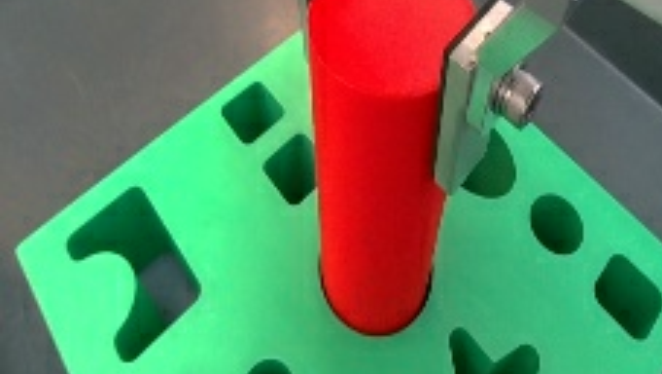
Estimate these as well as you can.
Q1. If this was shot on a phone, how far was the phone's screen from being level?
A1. 35°

